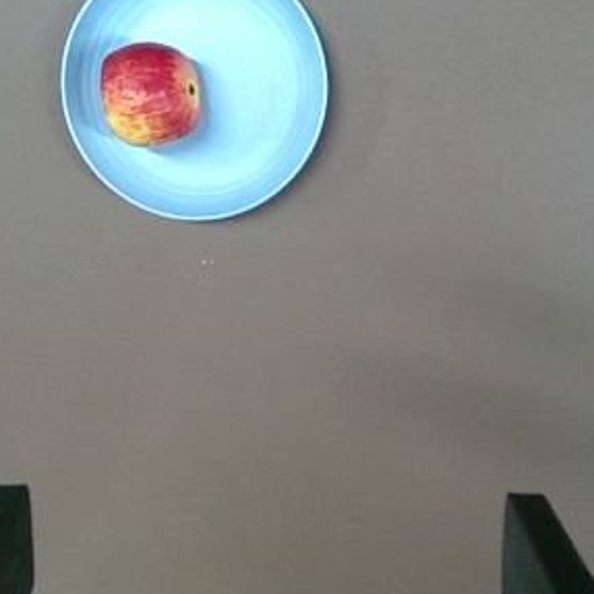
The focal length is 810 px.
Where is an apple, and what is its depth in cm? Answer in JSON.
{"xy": [150, 77], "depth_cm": 54.4}
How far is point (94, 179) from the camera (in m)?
0.636
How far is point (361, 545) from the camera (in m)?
0.678
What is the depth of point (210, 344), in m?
0.654
